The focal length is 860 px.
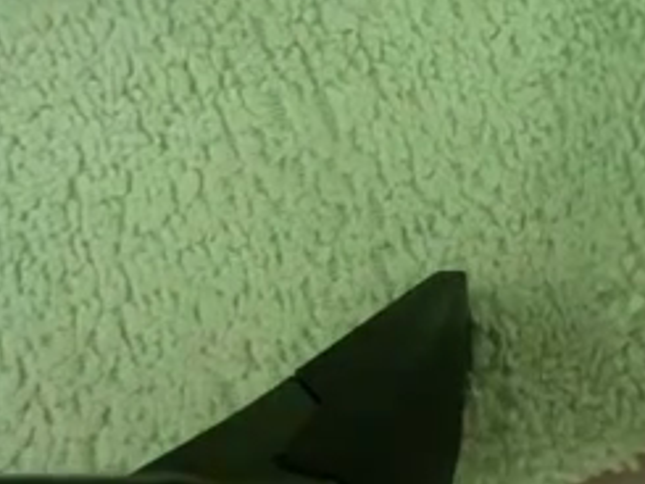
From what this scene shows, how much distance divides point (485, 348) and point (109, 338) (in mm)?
55

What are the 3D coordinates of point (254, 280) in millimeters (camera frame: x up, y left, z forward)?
(-5, 9, 129)

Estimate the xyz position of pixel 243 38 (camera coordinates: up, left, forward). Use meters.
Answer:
(0.032, 0.012, 0.137)

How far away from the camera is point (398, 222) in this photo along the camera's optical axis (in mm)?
123

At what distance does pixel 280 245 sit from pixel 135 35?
43 mm

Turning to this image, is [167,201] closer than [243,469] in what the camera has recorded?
No

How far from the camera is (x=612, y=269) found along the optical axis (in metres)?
0.108

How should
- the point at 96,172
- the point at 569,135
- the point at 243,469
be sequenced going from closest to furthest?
the point at 243,469
the point at 569,135
the point at 96,172

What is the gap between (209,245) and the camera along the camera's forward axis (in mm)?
132

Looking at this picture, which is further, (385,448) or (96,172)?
(96,172)

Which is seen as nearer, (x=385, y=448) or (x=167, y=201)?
(x=385, y=448)

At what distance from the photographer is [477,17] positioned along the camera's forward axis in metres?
0.125

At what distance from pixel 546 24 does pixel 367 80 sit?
0.028 m

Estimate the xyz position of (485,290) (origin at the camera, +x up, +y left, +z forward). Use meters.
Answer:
(-0.007, -0.022, 0.115)

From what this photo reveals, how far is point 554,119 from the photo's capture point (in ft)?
0.385

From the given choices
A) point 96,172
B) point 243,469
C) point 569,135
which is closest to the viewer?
point 243,469

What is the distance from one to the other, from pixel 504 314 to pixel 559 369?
0.42 inches

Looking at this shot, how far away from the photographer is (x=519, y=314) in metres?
0.111

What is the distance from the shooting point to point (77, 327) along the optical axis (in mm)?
135

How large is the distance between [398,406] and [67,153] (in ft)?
0.280

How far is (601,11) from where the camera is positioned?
11.8 centimetres

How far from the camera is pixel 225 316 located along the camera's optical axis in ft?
0.423
